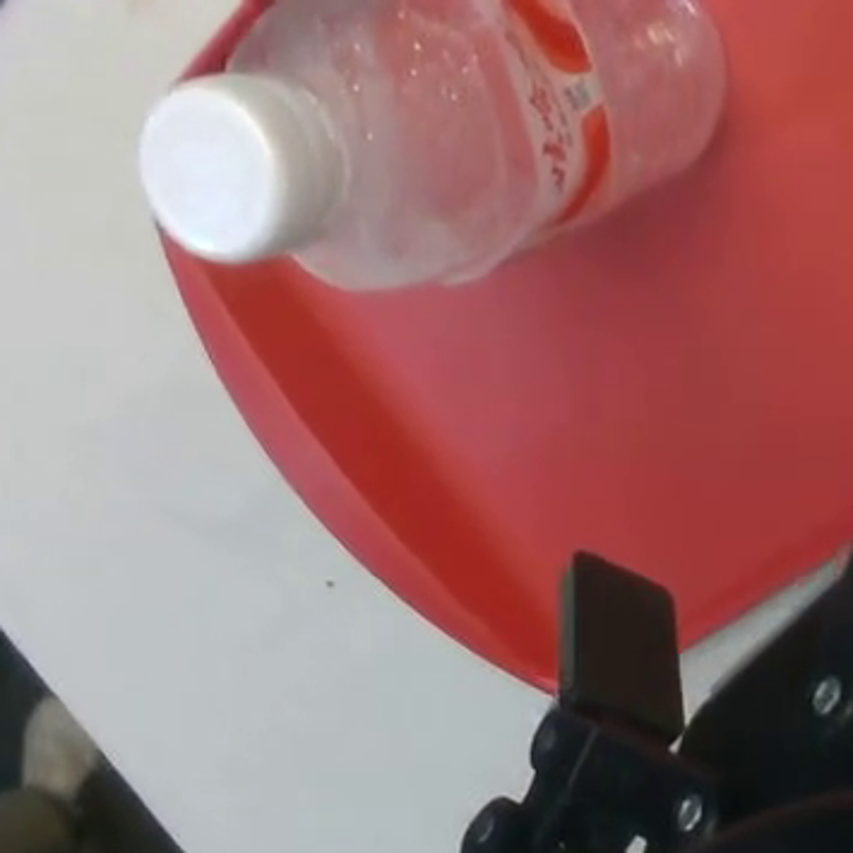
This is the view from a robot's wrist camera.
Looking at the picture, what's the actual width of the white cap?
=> 3.7 cm.
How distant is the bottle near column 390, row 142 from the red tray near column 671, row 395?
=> 22.0 cm.
